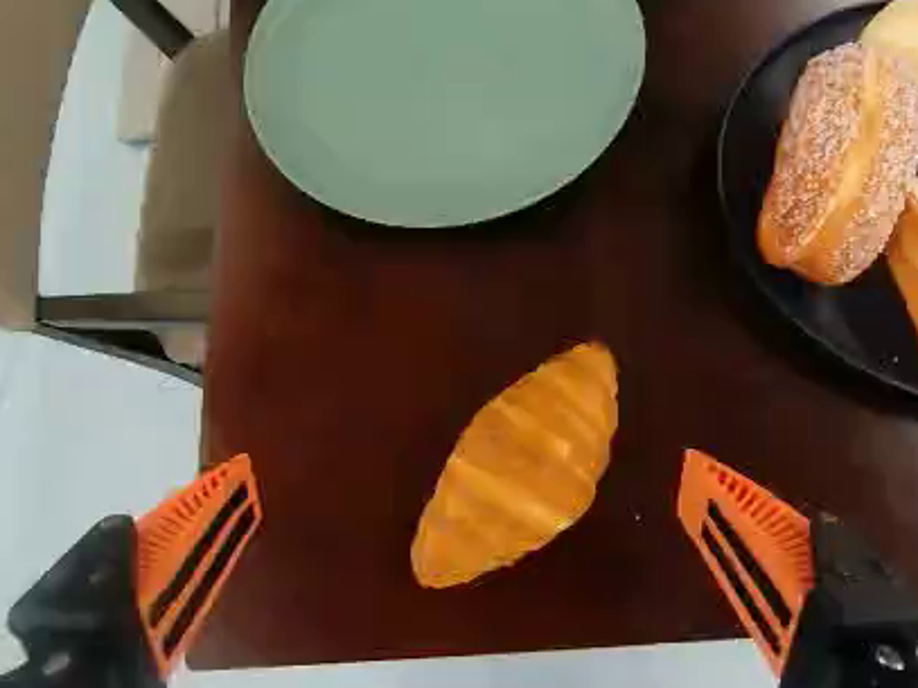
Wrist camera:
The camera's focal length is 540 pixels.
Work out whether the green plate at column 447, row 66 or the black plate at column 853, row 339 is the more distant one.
green plate
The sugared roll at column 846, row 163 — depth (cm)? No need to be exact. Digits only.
25
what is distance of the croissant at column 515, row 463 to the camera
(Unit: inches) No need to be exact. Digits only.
10
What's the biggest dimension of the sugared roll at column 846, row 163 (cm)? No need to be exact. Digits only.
13
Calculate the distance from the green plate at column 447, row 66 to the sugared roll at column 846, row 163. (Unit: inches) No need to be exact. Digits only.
9
